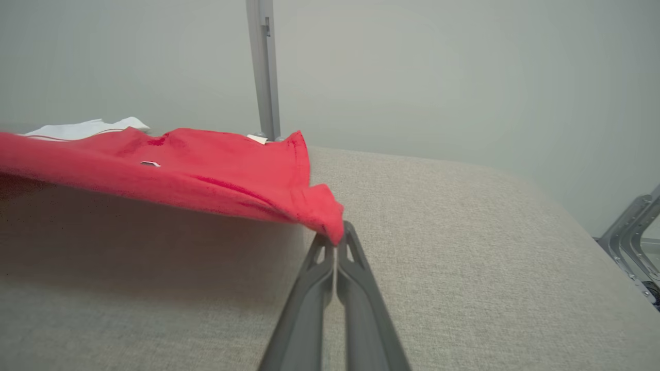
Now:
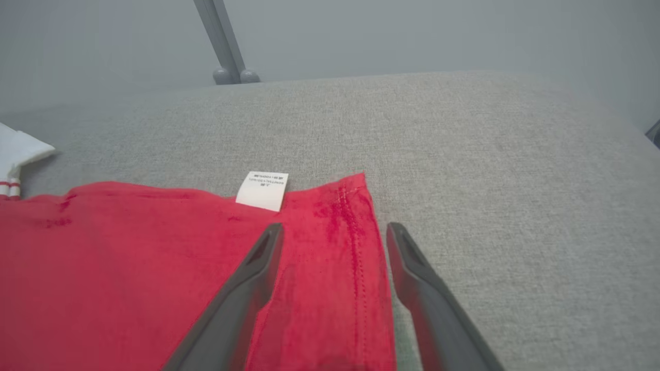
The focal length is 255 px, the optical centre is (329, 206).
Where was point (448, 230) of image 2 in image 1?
[423, 242]
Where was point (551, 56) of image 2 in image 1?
[518, 165]
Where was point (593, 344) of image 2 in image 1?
[513, 316]
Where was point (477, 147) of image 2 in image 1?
[447, 202]
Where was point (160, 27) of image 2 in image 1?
[224, 97]
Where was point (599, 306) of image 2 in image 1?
[519, 297]
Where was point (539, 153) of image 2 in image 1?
[488, 212]
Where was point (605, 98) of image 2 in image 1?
[541, 188]
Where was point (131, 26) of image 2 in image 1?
[202, 91]
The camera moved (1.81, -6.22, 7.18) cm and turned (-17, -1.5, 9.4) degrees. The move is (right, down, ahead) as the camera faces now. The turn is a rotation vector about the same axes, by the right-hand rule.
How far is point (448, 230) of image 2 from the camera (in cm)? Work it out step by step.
Same point in image 1: (423, 242)
Lens distortion: small
Without the rotation = (423, 242) rotated by (17, 1.5, -9.4) degrees = (430, 149)
Parallax in y = 149 − 230 = -81 px
Pixels from centre = 149 − 206 = -57 px
Depth = (focal length × move down − pixels from centre × move ahead) ÷ parallax = (255 × (-6.22) − (-57) × 7.18) ÷ (-81) = (-1586.1 − (-409.26)) ÷ (-81) = -1176.84 ÷ (-81) = 14.5 cm
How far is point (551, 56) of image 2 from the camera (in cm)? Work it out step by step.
Same point in image 1: (518, 165)
Lens distortion: too large to triangulate
Depth by eye ≈ 45.9 cm
